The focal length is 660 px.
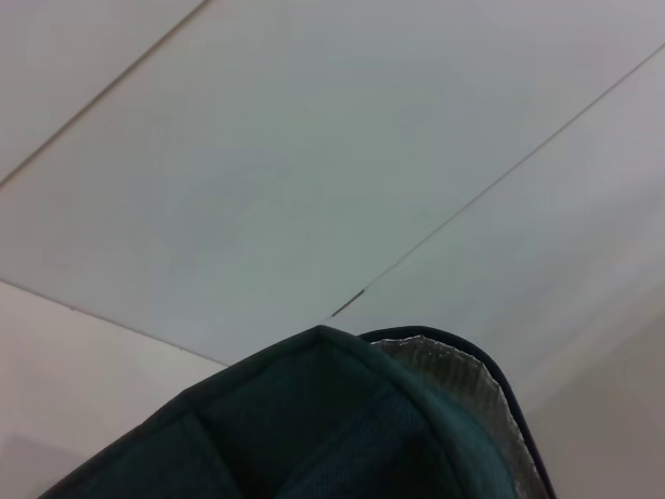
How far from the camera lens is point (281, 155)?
1.515 ft

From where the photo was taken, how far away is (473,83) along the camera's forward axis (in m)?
0.526

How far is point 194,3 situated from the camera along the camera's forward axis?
13.47 inches

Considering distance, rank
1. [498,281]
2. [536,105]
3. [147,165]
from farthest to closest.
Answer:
[498,281], [536,105], [147,165]

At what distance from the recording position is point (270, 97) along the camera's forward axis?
1.368ft

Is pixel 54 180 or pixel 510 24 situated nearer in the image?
pixel 54 180

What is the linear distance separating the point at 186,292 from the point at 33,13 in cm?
26.2

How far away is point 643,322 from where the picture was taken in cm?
161.0

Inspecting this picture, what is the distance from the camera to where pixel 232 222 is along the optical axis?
1.596ft

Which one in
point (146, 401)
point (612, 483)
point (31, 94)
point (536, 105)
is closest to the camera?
point (31, 94)

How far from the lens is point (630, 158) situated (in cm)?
80.8

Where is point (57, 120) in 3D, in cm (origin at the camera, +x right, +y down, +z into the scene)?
(-14.5, -6.8, 34.8)

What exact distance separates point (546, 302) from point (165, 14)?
85.2 cm

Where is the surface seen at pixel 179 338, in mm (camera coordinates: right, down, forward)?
(-131, 76, 563)

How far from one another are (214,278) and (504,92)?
11.24 inches

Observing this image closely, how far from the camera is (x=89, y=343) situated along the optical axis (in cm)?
45.1

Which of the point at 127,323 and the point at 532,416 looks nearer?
the point at 127,323

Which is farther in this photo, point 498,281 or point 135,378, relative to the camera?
point 498,281

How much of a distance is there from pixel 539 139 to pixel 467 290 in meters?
0.247

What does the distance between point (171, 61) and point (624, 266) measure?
98.5 centimetres

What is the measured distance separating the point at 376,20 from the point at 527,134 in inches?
10.43

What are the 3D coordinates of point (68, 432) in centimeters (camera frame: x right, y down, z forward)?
(-14.5, 10.1, 36.4)

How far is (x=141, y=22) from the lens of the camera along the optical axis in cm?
33.4
